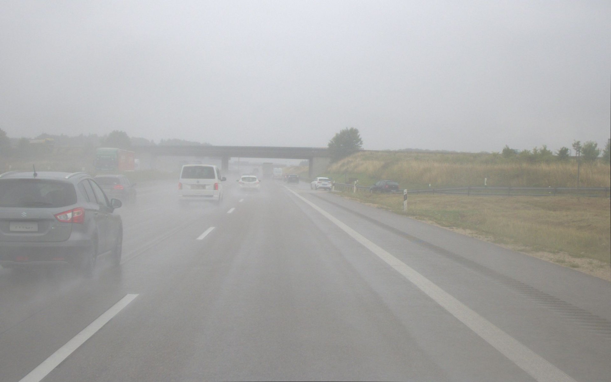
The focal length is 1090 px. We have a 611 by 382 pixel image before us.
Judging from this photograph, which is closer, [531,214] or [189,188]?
[531,214]

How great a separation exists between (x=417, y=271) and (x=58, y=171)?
609cm

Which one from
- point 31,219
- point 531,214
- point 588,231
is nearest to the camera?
point 31,219

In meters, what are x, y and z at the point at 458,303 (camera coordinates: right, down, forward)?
(1.83, 1.37, 12.88)

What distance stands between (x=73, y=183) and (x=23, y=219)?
0.76 meters

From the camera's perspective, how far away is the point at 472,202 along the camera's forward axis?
55.2 metres

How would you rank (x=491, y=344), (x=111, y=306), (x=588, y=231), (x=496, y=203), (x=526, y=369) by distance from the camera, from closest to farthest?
(x=526, y=369) < (x=491, y=344) < (x=111, y=306) < (x=588, y=231) < (x=496, y=203)

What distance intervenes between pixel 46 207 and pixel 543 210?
109ft

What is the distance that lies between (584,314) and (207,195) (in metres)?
36.3

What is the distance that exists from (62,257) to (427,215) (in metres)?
27.0

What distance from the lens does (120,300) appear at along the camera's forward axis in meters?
13.2

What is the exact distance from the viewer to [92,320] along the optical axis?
36.3ft

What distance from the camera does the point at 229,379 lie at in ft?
26.4

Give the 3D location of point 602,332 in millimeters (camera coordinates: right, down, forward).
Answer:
(2891, 1399, 10533)

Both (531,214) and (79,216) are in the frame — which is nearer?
(79,216)

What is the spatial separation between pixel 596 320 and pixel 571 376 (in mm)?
3407

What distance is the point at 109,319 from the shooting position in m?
11.1

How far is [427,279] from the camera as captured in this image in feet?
52.0

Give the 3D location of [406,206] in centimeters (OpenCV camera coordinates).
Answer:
(434, 80, 4605)

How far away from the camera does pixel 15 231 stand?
13485 millimetres

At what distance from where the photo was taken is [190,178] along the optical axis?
4764cm

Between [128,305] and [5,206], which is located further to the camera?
[5,206]

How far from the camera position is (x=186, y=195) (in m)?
47.6
